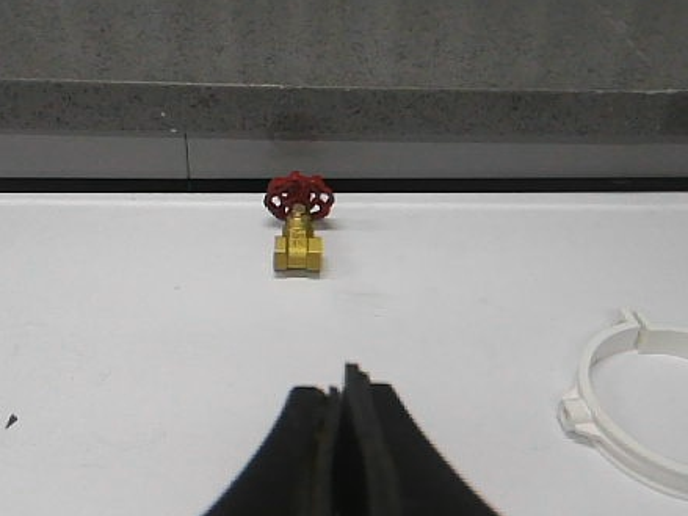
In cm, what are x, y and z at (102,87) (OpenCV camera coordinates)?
(-17.6, -12.4, 56.1)

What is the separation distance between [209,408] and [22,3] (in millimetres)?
399

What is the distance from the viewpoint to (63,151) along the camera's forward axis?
0.596 meters

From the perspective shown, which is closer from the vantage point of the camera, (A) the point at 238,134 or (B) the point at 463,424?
(B) the point at 463,424

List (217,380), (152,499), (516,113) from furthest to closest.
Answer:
(516,113), (217,380), (152,499)

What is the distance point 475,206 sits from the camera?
0.622 m

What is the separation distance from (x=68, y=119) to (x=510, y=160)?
34.7 cm

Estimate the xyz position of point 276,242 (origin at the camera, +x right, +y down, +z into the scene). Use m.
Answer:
(-0.047, -0.011, 0.536)

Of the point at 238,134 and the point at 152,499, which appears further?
the point at 238,134

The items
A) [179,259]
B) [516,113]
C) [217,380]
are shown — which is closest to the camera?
[217,380]

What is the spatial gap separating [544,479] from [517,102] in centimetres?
29.3

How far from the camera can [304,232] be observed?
54.5cm

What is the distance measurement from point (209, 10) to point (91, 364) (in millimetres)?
345

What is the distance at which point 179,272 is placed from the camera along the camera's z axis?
0.541 meters

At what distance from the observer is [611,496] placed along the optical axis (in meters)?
0.414

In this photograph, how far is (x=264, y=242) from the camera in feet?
1.879

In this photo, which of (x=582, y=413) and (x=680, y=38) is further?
(x=680, y=38)

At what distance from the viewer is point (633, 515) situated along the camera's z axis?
0.405 meters

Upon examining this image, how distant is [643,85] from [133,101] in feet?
1.255

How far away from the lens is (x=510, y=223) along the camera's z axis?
60.5 centimetres

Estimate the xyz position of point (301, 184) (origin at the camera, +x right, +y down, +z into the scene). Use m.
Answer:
(-0.031, -0.054, 0.562)

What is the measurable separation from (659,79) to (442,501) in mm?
588

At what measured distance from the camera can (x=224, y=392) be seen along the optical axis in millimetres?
456
